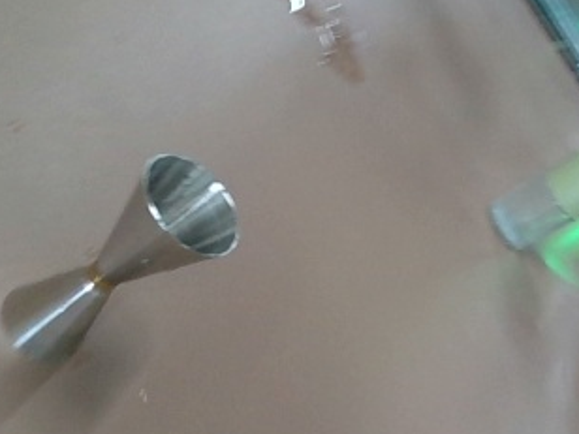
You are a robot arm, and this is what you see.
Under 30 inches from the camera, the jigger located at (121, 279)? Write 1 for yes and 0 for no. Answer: 1
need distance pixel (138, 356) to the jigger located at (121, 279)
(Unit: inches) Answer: Roughly 3.3 inches in a straight line.
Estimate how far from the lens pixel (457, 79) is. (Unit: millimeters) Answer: Estimated at 1076 millimeters.
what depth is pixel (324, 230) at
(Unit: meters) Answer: Maybe 0.599 meters.
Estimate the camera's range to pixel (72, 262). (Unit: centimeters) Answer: I'd estimate 40.1 centimeters.
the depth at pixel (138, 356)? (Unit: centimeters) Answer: Roughly 39.8 centimeters from the viewpoint.
